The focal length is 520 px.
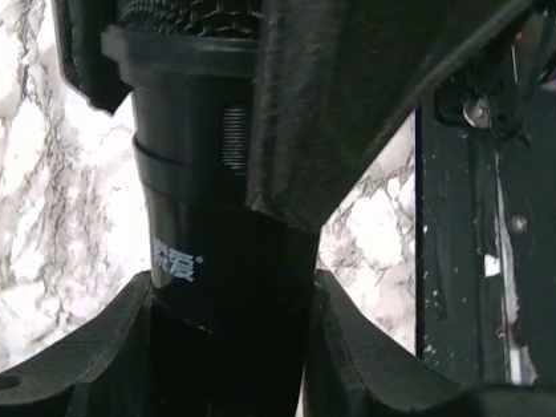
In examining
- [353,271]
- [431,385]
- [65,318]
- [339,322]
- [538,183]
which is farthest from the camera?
[538,183]

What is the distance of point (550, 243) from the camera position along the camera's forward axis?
1.314 feet

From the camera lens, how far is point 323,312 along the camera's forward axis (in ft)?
0.351

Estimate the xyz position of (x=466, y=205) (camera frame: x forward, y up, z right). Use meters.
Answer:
(0.402, 0.002, 0.144)

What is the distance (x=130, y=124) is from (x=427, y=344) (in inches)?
10.41

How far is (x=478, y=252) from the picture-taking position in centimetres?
38.8

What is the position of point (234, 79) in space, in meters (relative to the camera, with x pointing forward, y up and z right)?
(0.079, 0.020, -0.007)

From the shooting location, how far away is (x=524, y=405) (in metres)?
0.032

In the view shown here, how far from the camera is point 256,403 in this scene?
0.117 m

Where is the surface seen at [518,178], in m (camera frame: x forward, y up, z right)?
(0.420, 0.024, 0.192)

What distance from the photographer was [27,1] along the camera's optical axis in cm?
41.6

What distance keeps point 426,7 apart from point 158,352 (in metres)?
0.084

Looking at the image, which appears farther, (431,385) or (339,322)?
(339,322)

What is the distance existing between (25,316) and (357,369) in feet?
0.978

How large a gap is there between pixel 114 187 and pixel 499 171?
297mm

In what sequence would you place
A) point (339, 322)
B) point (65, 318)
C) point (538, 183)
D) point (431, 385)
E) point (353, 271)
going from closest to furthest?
point (431, 385) < point (339, 322) < point (65, 318) < point (353, 271) < point (538, 183)

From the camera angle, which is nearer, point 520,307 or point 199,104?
point 199,104

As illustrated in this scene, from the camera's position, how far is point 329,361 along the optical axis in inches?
3.34

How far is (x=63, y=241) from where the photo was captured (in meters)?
0.342

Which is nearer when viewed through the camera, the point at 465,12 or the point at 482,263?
the point at 465,12

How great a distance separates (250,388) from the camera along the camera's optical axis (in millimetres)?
114
